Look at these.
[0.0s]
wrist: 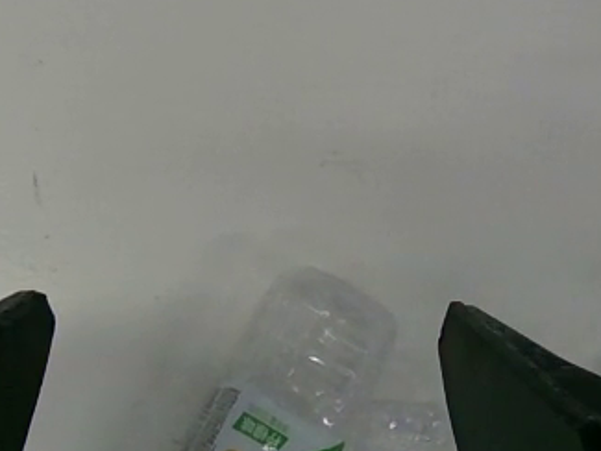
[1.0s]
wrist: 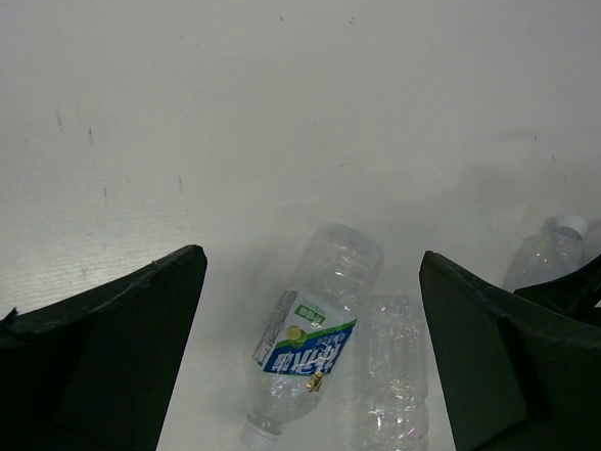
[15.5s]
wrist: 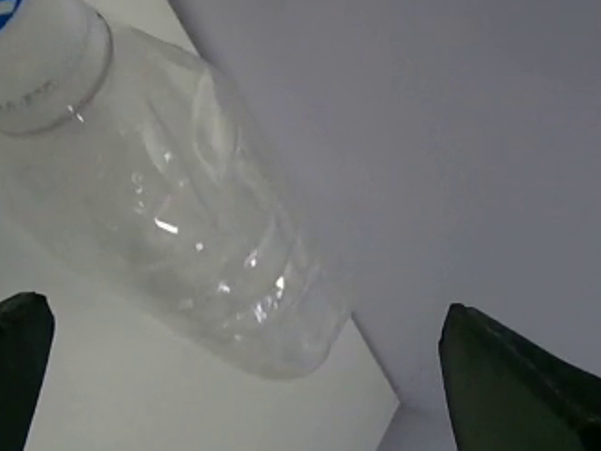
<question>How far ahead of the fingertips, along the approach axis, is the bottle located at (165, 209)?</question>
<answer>6.8 centimeters.</answer>
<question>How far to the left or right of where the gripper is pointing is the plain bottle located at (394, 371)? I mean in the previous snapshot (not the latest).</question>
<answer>Right 7.4 centimeters.</answer>
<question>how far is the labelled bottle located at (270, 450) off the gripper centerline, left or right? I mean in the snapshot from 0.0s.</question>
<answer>Right 0.5 centimeters.</answer>
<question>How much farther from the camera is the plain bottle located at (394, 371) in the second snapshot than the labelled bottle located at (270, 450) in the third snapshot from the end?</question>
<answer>7.9 centimeters.</answer>
